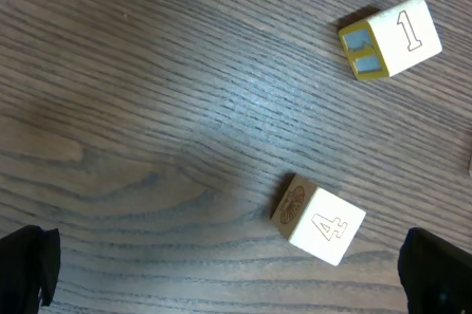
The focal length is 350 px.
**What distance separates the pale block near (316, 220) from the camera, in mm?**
162mm

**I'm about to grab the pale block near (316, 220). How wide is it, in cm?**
3.9cm

